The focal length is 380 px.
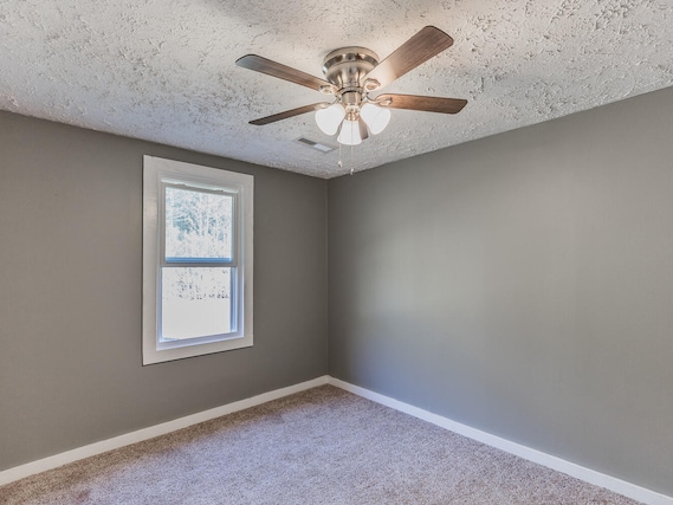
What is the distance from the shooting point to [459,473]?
98.1 inches

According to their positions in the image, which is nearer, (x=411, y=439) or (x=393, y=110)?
(x=393, y=110)

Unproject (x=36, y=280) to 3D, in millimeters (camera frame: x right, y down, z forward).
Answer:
(-2017, 191, 2587)

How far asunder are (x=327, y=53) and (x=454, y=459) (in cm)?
271

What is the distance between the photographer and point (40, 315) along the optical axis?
2.60 metres

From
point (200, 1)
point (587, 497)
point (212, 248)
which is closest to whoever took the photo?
point (200, 1)

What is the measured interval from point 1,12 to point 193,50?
70 cm

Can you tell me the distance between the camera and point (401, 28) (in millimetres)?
1599

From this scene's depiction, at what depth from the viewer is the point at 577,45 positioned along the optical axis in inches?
67.5

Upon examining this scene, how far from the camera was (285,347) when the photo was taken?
3959 millimetres

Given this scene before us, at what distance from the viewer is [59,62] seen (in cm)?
189

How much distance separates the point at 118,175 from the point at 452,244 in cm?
270

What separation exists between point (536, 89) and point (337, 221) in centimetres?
243

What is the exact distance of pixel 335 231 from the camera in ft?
13.9

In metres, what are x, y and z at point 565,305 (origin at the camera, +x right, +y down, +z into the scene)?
(1.54, 0.36, 2.50)

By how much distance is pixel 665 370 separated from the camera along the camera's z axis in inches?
82.9

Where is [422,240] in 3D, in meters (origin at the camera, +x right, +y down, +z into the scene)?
(0.78, -0.11, 3.37)

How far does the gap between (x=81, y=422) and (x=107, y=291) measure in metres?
0.94

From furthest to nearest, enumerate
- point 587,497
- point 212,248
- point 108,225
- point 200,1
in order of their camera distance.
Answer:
point 212,248, point 108,225, point 587,497, point 200,1

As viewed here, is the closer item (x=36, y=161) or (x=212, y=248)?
(x=36, y=161)

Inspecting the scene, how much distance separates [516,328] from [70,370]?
320 centimetres

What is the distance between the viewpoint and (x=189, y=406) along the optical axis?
3272 mm
